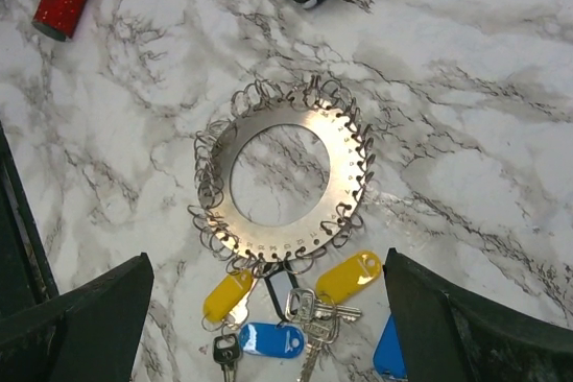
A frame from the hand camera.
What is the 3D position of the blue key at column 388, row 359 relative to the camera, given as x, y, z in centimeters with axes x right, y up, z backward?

6.6, -9.4, -25.6

